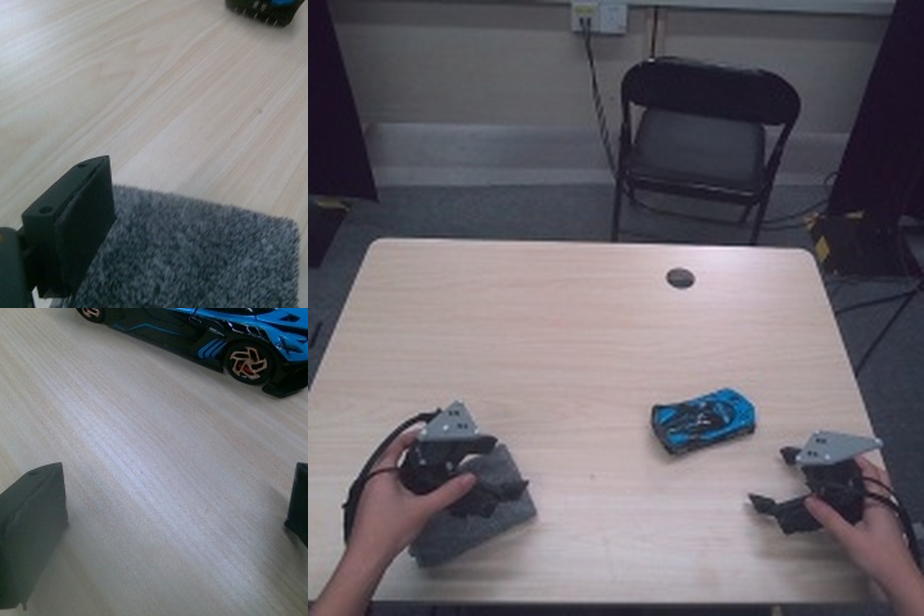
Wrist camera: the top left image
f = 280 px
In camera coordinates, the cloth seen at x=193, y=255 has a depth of 130 millimetres.
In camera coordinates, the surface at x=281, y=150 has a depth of 178 millimetres.
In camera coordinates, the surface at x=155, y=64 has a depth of 212 millimetres.
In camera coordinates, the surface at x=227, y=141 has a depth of 180 millimetres.
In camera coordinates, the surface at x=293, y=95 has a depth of 205 millimetres.
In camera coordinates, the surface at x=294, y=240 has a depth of 142 millimetres.
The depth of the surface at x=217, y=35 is 236 millimetres.
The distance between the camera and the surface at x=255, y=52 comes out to 228 millimetres.
